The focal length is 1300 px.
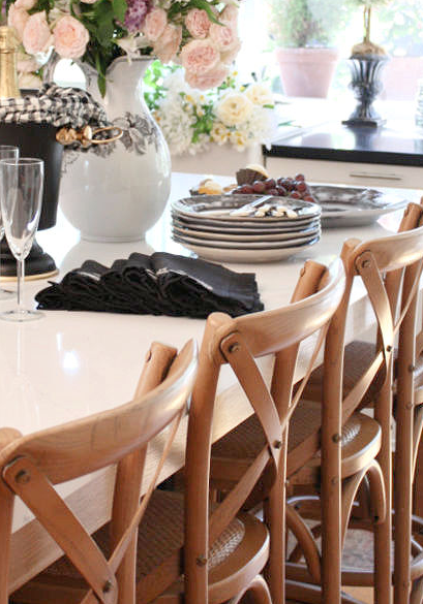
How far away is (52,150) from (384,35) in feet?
7.81

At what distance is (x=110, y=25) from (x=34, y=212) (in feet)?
1.88

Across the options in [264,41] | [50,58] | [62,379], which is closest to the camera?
[62,379]

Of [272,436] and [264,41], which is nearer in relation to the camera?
[272,436]

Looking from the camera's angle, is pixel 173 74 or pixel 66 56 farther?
pixel 173 74

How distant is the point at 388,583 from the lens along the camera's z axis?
7.76ft

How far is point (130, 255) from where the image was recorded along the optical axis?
2.14 metres

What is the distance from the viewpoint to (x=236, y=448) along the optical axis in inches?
83.9

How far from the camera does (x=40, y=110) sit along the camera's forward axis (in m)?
2.12

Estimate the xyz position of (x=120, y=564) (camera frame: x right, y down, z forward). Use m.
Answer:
(-0.10, 0.28, 1.39)

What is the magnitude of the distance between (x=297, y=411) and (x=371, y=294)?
418 millimetres

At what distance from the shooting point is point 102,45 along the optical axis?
232 centimetres

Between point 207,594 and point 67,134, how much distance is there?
849mm

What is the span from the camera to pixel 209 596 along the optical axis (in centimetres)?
171

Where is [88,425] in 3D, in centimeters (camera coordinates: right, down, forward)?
(-11, 11, 113)

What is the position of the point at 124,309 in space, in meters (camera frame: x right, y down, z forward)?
(-0.13, 0.01, 1.92)

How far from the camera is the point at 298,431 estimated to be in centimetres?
222

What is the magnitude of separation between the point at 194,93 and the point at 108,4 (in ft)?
4.82

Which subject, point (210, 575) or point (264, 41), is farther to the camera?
point (264, 41)

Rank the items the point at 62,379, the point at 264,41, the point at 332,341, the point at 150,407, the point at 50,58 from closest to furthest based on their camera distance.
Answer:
the point at 150,407 → the point at 62,379 → the point at 332,341 → the point at 50,58 → the point at 264,41

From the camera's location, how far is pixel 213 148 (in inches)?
148

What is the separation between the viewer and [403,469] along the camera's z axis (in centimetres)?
241

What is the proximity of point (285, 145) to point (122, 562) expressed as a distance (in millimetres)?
2461
